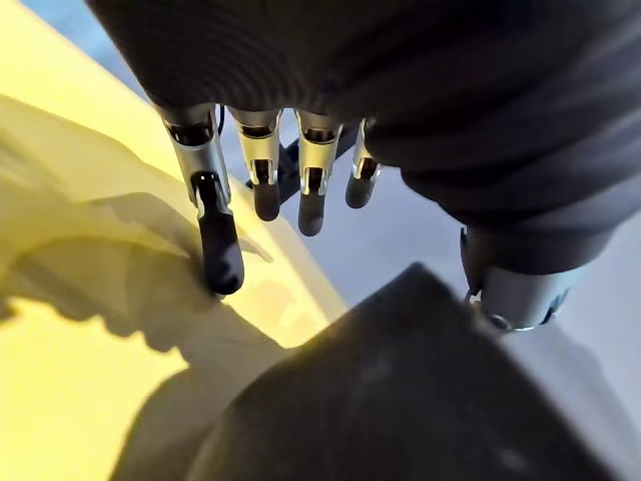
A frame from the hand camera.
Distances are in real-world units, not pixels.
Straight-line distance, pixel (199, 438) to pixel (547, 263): 8.3 cm.
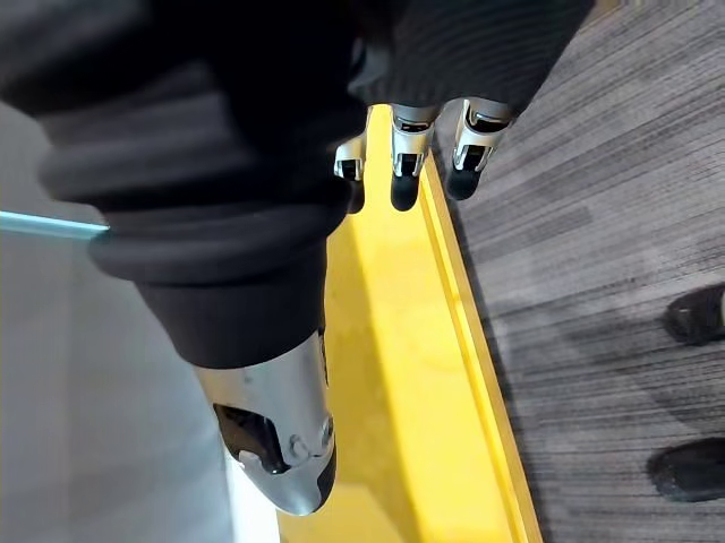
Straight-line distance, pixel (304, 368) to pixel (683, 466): 65.5 cm.
